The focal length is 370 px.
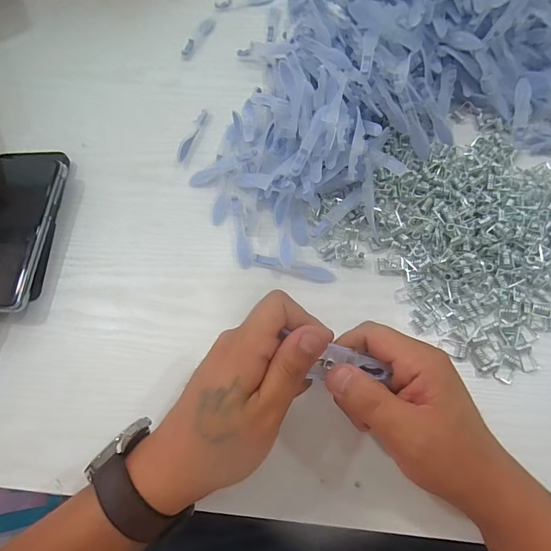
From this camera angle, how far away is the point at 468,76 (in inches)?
15.65

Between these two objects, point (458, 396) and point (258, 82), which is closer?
point (458, 396)

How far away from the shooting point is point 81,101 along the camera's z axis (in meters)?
0.446

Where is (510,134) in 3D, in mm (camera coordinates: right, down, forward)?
(249, -150, 397)

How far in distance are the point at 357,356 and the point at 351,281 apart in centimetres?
11.3

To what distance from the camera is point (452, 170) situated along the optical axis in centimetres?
37.3

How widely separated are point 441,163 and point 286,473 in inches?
12.65

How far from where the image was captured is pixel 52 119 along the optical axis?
43.5 cm

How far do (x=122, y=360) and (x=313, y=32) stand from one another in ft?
1.263

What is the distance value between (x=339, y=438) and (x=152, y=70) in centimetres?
46.0

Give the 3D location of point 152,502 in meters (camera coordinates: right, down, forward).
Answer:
(-0.071, 0.131, 0.216)

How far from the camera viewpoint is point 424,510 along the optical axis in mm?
275

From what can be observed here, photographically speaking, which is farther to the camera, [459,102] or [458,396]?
[459,102]

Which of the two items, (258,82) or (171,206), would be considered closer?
(171,206)

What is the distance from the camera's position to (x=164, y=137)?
16.69 inches

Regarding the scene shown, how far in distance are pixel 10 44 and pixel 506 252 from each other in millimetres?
642

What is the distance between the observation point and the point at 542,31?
0.404 meters

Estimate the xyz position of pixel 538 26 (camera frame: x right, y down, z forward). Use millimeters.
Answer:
(283, -269, 403)

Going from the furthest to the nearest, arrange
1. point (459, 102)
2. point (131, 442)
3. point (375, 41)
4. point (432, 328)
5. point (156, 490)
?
point (459, 102), point (375, 41), point (432, 328), point (131, 442), point (156, 490)

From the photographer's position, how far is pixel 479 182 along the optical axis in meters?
0.364

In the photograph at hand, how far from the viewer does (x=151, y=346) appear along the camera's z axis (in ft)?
1.073

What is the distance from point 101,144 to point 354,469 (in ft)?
1.358

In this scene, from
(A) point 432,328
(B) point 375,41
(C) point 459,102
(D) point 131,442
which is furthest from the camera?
(C) point 459,102
